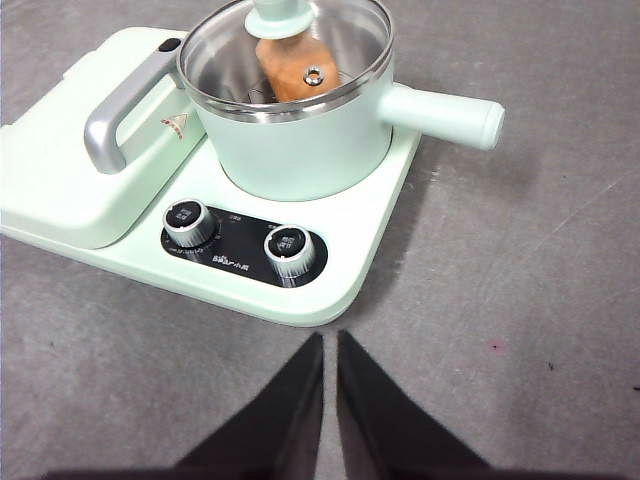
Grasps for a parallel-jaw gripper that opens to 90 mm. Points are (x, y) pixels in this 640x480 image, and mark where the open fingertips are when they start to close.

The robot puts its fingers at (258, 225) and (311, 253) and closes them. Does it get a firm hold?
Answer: No

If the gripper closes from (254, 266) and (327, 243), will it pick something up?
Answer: Yes

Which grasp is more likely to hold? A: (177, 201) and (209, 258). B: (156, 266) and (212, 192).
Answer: A

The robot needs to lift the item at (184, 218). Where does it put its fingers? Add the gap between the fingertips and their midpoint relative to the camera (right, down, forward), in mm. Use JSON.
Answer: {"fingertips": [[160, 208], [227, 250]], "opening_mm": 76, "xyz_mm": [-104, -8, 344]}

